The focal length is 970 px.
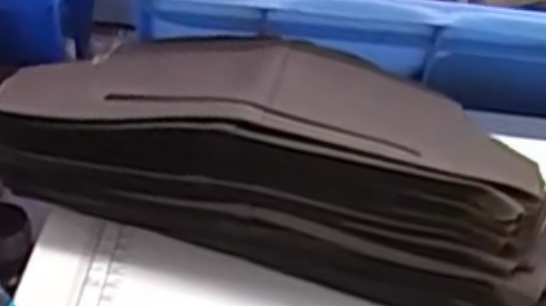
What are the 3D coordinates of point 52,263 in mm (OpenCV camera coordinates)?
(-109, 55, 486)

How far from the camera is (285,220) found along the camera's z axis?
0.452 m

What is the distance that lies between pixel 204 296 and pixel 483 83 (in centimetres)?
27.3

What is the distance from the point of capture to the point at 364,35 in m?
0.627

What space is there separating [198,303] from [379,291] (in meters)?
0.088

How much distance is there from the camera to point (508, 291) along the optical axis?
43.5 centimetres

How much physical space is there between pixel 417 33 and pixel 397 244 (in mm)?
218

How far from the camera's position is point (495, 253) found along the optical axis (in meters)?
0.442

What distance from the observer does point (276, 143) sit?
1.492 feet

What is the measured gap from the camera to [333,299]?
47.8 cm

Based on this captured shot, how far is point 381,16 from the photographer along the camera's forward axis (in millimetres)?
611

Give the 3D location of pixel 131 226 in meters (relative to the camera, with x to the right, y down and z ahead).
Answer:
(-0.072, 0.037, 0.498)

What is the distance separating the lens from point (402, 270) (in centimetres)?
44.7

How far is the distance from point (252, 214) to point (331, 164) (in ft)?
0.143

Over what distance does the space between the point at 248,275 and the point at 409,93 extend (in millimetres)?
161

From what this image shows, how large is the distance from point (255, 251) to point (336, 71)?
0.495ft

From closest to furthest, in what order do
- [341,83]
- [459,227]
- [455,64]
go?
[459,227] < [341,83] < [455,64]

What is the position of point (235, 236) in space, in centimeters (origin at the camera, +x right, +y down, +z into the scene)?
(-1.8, 4.0, 46.7)

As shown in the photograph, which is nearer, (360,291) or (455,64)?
(360,291)

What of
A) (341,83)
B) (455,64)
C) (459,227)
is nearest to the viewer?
(459,227)

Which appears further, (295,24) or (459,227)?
(295,24)

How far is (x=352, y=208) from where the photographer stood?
0.450 meters
